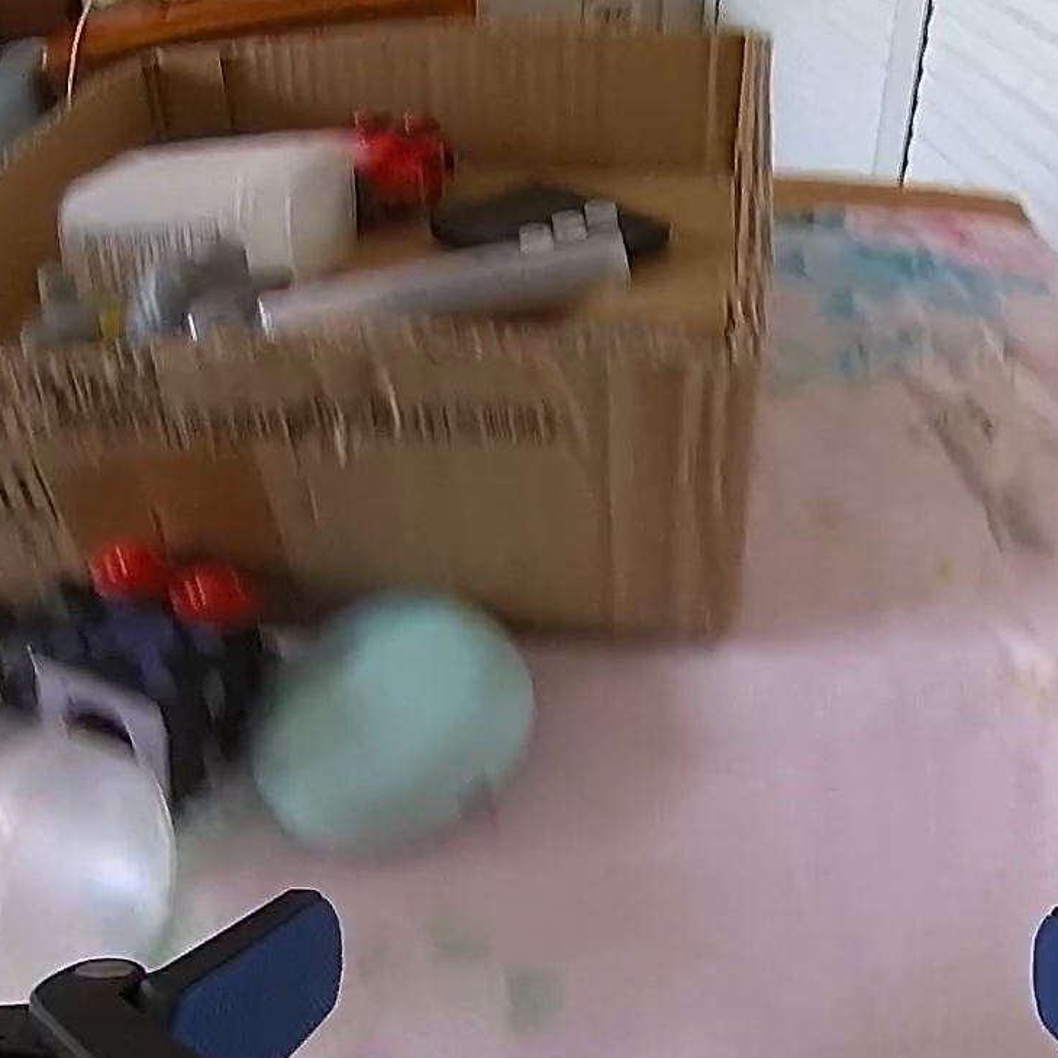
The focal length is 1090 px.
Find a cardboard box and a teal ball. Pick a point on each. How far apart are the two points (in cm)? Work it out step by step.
Cardboard box: at (264, 447), depth ≈ 19.7 cm
Teal ball: at (394, 744), depth ≈ 19.5 cm
Difference across the image ≈ 6.4 cm
Depth difference = 19.7 - 19.5 = 0.2 cm
Distance = √(difference across the image² + depth difference²) = √(6.4² + 0.2²) = 6.4 cm
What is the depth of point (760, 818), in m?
0.210
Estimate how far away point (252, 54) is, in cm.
34.8
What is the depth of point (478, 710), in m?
0.203
